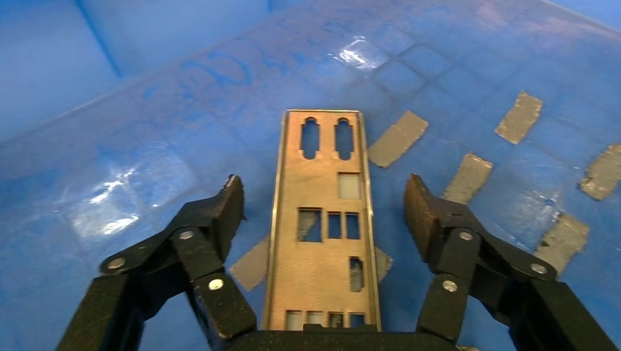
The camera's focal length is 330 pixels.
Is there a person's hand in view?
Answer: No, there is no hand in view.
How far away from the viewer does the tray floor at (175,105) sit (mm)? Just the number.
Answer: 236
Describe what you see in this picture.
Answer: A flat, copper-coloured rectangular panel with several cut-outs sits between two black gripper fingers, above a blue surface with a few strips of greyish tape on it.
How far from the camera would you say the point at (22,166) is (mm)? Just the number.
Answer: 207
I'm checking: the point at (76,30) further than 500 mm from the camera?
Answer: No.
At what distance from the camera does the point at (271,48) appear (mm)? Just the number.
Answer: 270
